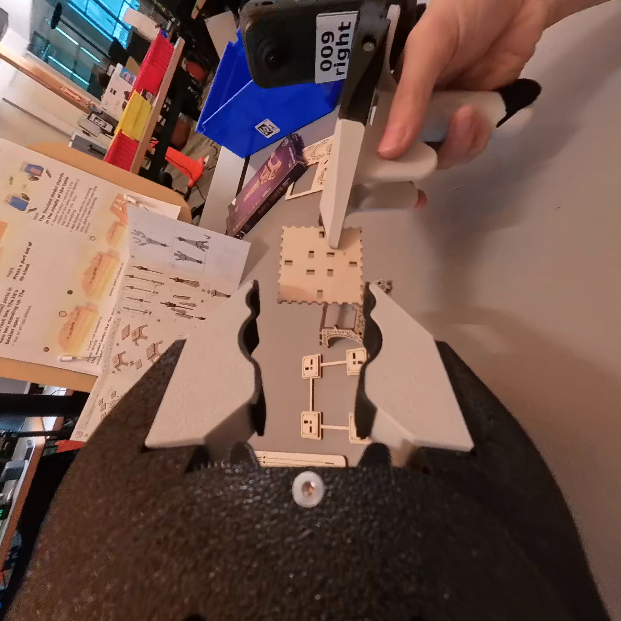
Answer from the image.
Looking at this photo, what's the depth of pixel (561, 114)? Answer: ~7.7 inches
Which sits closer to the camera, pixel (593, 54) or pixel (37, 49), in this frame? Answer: Pixel (593, 54)
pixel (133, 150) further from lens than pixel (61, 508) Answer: Yes
